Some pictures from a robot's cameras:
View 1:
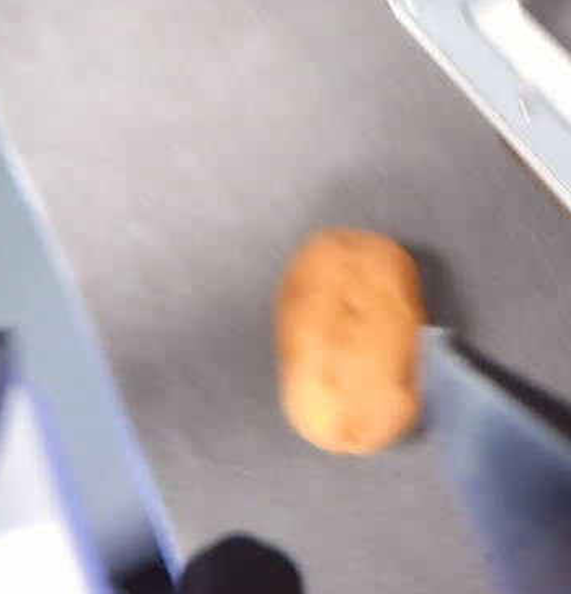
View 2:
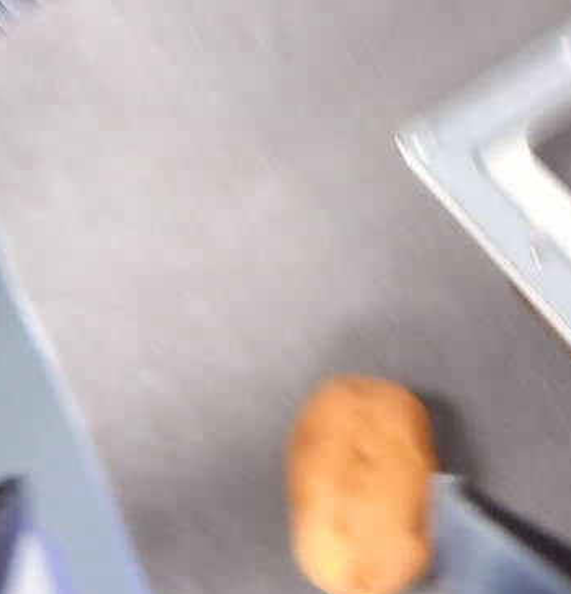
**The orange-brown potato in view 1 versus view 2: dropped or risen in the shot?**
Risen.

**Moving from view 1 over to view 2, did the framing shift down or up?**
Up.

